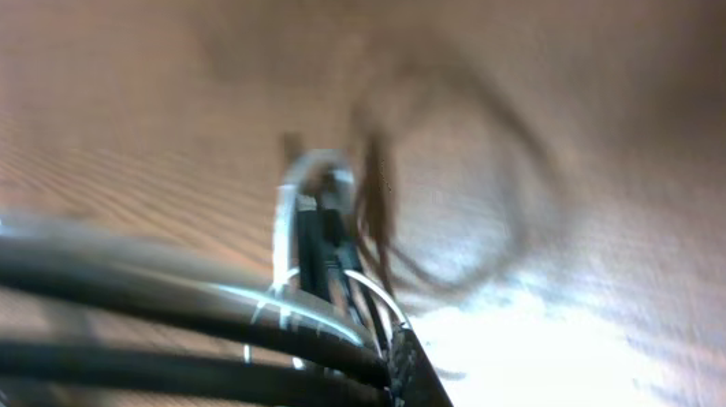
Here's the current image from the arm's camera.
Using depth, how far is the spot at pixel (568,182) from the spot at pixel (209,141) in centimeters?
19.9cm

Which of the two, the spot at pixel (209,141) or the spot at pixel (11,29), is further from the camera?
the spot at pixel (11,29)

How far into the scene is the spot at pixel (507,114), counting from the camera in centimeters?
17.3cm

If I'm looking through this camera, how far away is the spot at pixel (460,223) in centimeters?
18.6cm

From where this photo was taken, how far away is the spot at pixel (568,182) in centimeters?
16.3cm

